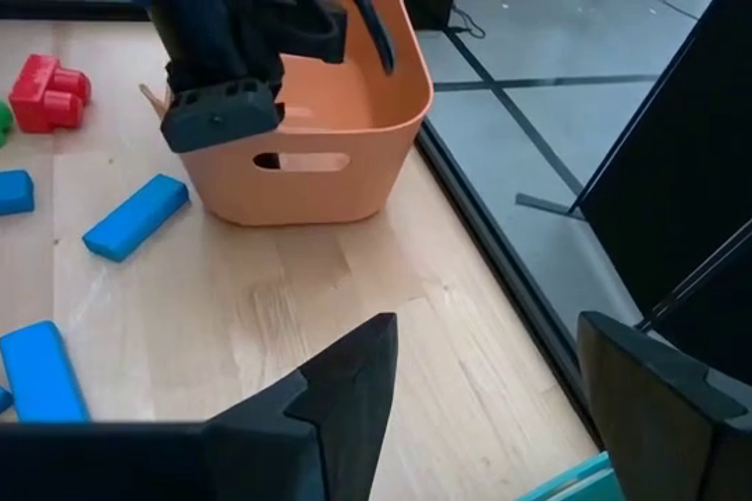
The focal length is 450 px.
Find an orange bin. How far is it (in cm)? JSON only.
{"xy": [344, 137], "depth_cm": 28.4}
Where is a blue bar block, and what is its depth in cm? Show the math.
Pixel: (139, 216)
Edge pixels: (96, 253), (181, 183)
Apparent size = sqrt((181 - 96)^2 + (253 - 183)^2) = 110 px
Physical size: about 7.5 cm
Distance from the camera = focal length * physical size / apparent size = 450 * 7.5 / 110 = 30.7 cm
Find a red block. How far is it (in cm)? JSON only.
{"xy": [49, 95], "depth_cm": 35.6}
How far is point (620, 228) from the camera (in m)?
1.555
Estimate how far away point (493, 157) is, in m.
1.841
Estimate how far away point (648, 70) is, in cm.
270.2
